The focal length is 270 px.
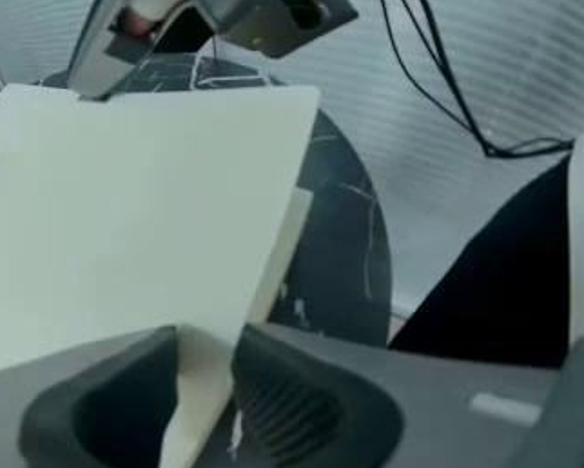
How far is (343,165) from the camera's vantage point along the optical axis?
11.40 inches

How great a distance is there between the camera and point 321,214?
25.1cm

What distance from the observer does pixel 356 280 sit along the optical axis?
0.727 ft

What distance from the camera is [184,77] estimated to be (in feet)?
1.193

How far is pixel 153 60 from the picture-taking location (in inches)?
15.70

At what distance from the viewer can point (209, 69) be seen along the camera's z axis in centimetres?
38.3

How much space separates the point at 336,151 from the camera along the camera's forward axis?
30.2cm

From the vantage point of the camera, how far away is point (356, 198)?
0.267 metres

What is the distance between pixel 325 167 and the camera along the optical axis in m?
0.286
